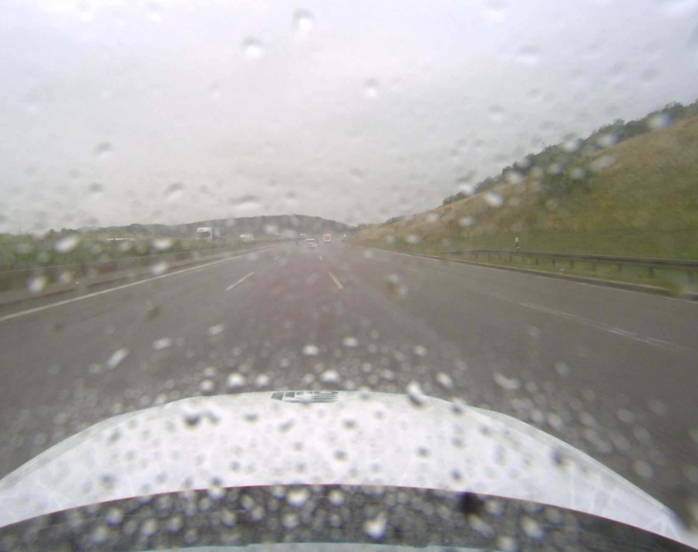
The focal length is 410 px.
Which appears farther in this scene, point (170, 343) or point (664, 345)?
point (664, 345)

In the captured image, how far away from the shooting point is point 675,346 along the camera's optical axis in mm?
6284

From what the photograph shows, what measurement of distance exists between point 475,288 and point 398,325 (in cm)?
585

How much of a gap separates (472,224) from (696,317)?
34.0 meters

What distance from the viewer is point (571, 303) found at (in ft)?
32.4

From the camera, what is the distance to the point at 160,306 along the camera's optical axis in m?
9.25

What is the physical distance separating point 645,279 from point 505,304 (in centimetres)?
745

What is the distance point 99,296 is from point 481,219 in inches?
1421

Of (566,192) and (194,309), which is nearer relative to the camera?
(194,309)

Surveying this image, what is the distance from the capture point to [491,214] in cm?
3899

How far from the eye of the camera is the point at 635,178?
25.5m

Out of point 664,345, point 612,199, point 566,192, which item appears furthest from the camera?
point 566,192

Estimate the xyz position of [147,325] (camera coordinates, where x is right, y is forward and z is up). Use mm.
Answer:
(-3667, 7089, -883)

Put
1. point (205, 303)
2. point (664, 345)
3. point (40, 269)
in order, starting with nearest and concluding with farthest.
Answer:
point (664, 345) → point (205, 303) → point (40, 269)

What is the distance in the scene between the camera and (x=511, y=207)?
125ft

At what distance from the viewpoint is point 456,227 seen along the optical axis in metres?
44.4

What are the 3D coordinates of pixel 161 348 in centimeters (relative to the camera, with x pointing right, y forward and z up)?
(-269, 565, -102)

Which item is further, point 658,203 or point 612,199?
point 612,199

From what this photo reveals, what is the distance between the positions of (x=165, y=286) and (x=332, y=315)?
7.58m

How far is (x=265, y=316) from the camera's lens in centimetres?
798

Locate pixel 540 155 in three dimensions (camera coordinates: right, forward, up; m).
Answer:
(14.10, 32.04, 9.08)

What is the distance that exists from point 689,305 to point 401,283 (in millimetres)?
6947

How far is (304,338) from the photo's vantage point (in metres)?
6.32
